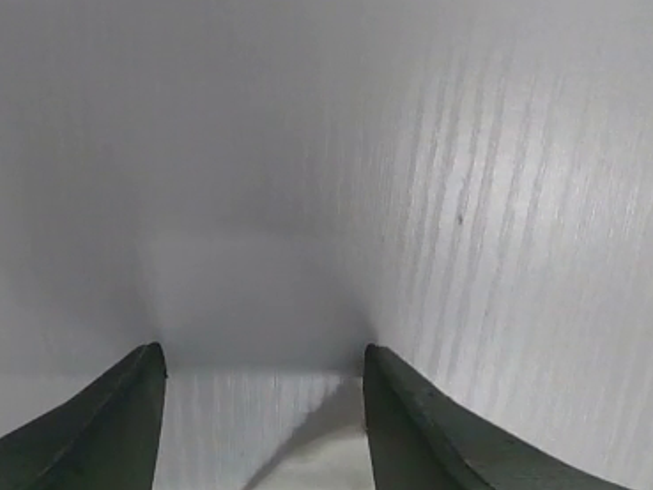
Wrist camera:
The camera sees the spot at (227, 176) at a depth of 0.139 meters.
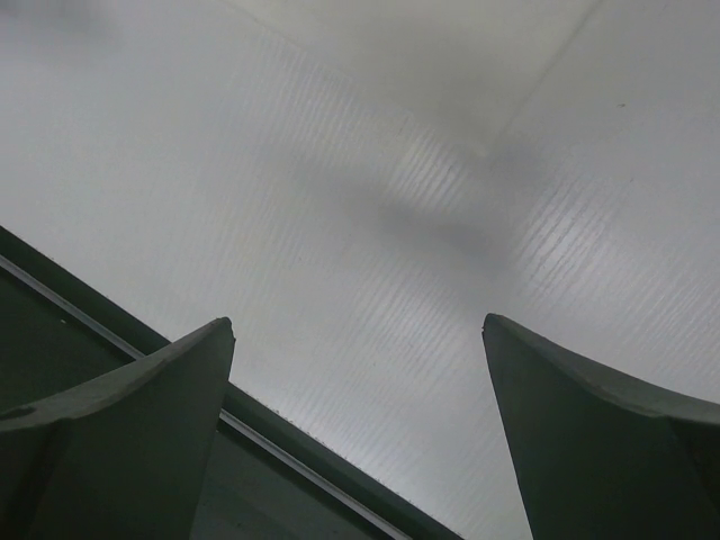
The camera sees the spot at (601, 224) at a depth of 0.225 meters.
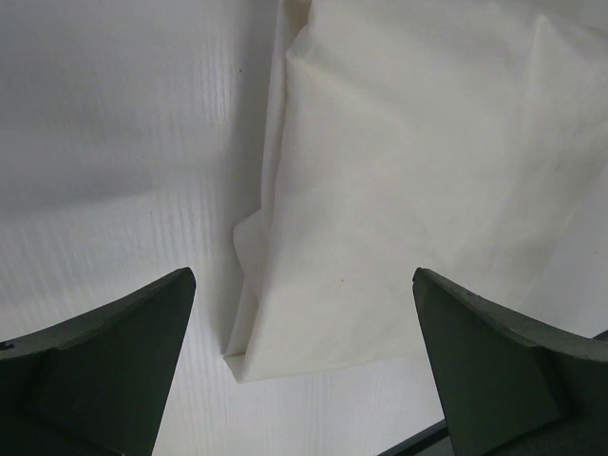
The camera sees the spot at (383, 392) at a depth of 0.351 meters.
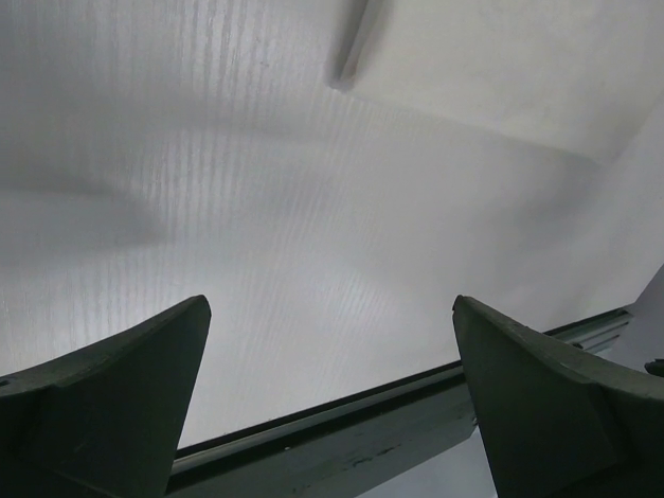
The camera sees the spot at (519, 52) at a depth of 0.206 meters.
